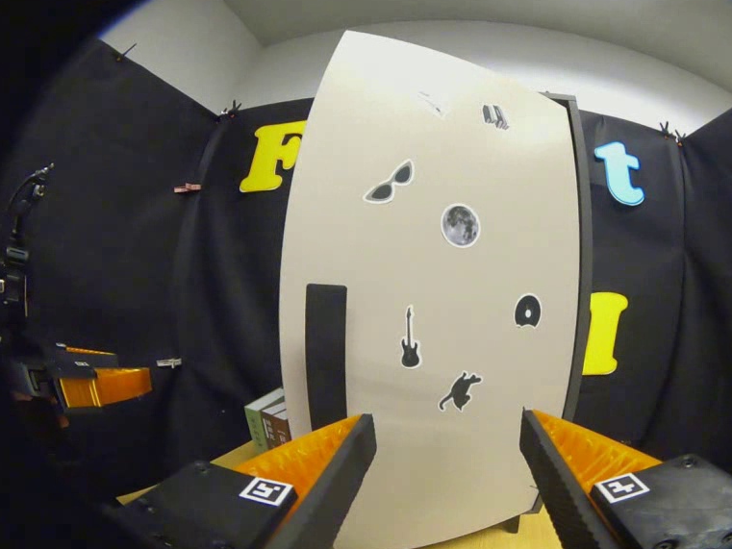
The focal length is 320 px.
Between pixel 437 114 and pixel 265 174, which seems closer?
pixel 437 114

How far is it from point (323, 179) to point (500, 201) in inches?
7.37

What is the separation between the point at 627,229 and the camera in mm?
703

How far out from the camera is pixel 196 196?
883 mm

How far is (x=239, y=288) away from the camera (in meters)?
0.868

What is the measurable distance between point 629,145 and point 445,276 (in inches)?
41.71

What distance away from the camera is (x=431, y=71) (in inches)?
11.43

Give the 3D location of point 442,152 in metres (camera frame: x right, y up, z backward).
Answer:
(0.074, 0.144, -0.290)

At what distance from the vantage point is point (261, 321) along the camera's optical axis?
33.91 inches

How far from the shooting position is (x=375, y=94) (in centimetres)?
27.4

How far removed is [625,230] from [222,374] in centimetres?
136.6

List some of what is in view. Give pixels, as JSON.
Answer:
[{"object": "dark vertical handle", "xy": [324, 357]}]

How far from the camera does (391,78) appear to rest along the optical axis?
279 millimetres

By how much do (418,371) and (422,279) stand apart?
10.1cm

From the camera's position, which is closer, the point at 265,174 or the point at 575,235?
the point at 575,235

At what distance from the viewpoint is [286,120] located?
89.8 cm

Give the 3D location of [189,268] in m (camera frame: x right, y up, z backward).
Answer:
(-0.561, 0.021, -0.860)
